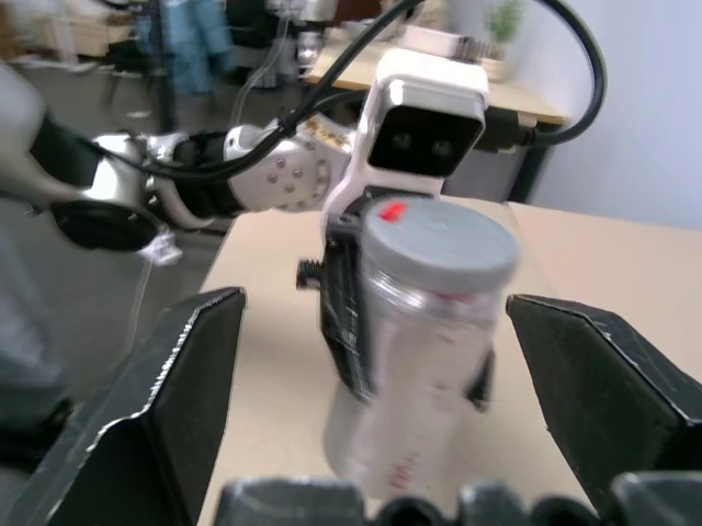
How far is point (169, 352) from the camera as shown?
0.215 feet

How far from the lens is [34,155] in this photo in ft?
0.915

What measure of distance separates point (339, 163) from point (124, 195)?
159 mm

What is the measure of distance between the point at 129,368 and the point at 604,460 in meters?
0.076

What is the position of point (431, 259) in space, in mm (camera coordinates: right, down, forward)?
(26, -1, 132)

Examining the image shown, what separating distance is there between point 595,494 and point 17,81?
1.159 feet

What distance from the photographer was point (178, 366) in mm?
64

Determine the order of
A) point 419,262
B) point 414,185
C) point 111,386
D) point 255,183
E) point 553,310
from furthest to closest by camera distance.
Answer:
point 255,183 > point 414,185 > point 419,262 > point 553,310 > point 111,386

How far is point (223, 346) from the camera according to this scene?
85 mm

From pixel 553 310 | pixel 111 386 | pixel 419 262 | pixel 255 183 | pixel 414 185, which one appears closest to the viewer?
pixel 111 386

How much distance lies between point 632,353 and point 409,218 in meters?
0.094

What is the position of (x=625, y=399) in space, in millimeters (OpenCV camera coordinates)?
(43, 21, 65)

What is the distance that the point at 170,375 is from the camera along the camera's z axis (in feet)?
0.205

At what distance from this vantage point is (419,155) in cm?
18.8

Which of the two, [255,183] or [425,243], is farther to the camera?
[255,183]

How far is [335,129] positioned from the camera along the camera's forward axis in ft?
0.873

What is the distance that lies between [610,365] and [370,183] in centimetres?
14.8

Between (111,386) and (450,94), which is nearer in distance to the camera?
(111,386)

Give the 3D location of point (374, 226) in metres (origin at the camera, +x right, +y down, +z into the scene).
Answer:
(0.010, -0.012, 0.141)

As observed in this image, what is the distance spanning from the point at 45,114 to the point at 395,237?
0.910 feet

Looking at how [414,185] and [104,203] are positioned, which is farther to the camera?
[104,203]

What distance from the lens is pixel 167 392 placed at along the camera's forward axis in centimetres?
6.1

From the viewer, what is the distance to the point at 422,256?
132 mm
